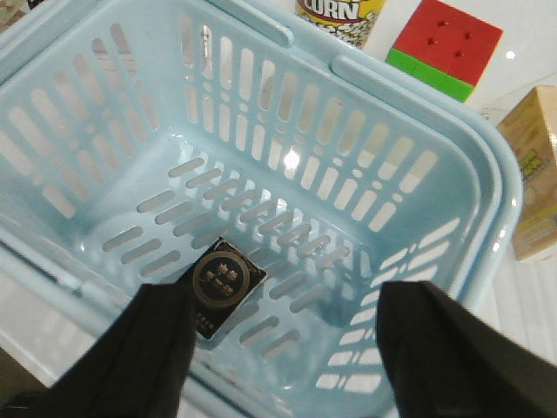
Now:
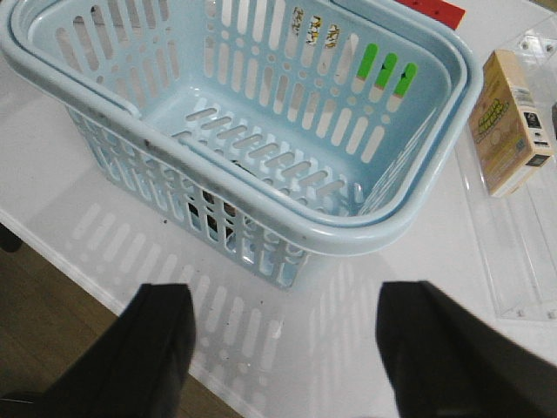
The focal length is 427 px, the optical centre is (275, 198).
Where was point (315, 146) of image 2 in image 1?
[316, 206]
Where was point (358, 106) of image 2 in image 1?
[364, 180]
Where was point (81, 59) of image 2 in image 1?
[27, 152]
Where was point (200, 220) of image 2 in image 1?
hidden
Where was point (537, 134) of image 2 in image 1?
out of view
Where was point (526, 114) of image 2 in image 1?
out of view
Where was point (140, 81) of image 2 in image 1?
[110, 144]
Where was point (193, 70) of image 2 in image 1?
[175, 116]
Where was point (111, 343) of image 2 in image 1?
on the gripper
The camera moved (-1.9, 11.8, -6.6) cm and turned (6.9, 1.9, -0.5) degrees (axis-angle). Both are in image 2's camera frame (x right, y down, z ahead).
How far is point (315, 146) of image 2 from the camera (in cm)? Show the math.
Match in image 1: (316, 206)
Lens distortion: small
Corrected for the turn = (316, 206) rotated by (-6.9, -1.9, 0.5) degrees = (302, 258)
Disparity in y = 258 - 146 = 112 px
Pixels from centre = 258 - 198 = 60 px
Depth = (focal length · move down - pixels from centre · move ahead) / disparity = (427 · 11.8 - 60 · (-6.6)) / 112 = (5038.6 - (-396)) / 112 = 5434.6 / 112 = 48.5 cm
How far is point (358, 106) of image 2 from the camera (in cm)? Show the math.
Match in image 1: (364, 180)
Lens distortion: small
Corrected for the turn = (364, 180) rotated by (-6.9, -1.9, 0.5) degrees = (349, 232)
Disparity in y = 232 - 106 = 126 px
Pixels from centre = 232 - 198 = 34 px
Depth = (focal length · move down - pixels from centre · move ahead) / disparity = (427 · 11.8 - 34 · (-6.6)) / 126 = (5038.6 - (-224.4)) / 126 = 5263 / 126 = 41.8 cm
